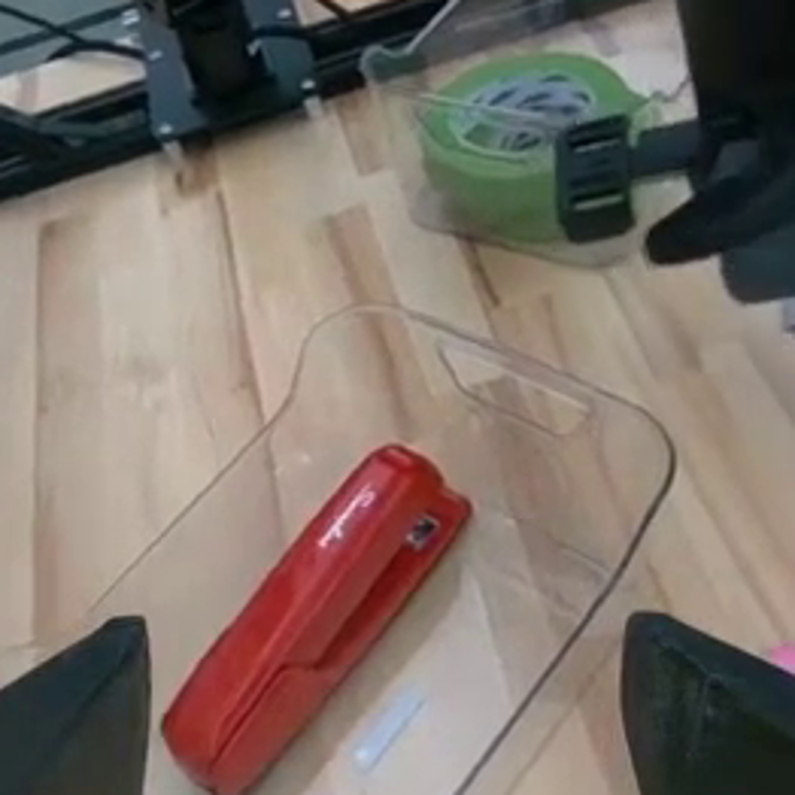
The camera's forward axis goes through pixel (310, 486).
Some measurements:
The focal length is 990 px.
Estimate the offset from the camera to the red stapler in millimetres, expressed along x right, y down, z forward.
(23, 34, 421)
